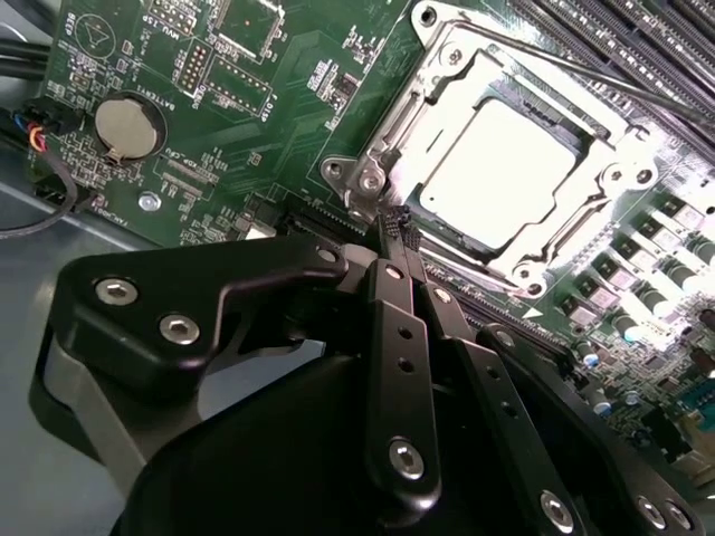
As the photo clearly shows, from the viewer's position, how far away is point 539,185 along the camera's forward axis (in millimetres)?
151

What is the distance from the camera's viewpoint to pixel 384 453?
0.064 metres

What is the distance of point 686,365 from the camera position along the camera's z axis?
0.654 feet

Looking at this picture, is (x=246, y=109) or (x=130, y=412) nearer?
(x=130, y=412)

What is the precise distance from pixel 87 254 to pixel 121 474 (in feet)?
0.367

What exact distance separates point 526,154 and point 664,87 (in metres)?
0.047

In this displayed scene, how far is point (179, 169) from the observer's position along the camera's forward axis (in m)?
0.157

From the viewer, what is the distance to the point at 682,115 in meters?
0.142

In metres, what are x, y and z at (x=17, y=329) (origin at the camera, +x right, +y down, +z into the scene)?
(-0.105, 0.020, 0.136)

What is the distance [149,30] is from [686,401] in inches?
10.65

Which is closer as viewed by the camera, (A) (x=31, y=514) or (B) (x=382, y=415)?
(B) (x=382, y=415)

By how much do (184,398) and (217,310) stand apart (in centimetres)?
1.6

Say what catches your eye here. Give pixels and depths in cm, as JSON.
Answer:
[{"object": "cpu cover", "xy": [447, 79], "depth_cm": 13.5}, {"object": "thin locking lever", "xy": [526, 49], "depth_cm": 13.2}, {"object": "motherboard", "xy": [269, 123], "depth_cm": 14.9}, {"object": "small silvery hinge bracket", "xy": [364, 179], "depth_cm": 15.1}]

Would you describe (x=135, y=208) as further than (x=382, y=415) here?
Yes

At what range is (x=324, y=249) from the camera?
116mm

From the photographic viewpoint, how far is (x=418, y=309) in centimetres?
12.3

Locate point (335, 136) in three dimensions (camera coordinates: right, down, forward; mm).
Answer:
(-7, -44, 151)

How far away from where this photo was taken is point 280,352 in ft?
0.367
